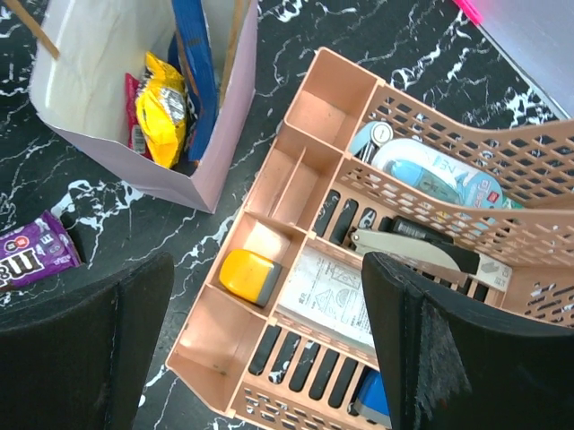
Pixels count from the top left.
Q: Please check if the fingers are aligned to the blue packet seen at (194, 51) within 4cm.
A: No.
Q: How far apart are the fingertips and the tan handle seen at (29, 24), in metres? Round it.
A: Distance is 0.15m.
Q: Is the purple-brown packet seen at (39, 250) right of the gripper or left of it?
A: From what I can see, left.
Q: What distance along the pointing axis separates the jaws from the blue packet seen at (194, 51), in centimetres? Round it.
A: Still 14cm.
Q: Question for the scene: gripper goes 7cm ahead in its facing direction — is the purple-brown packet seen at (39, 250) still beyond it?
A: Yes.
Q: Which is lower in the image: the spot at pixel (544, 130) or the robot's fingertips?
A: In the image, the robot's fingertips appear lower than the spot at pixel (544, 130).
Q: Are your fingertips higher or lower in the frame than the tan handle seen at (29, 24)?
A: The fingertips are lower in the frame.
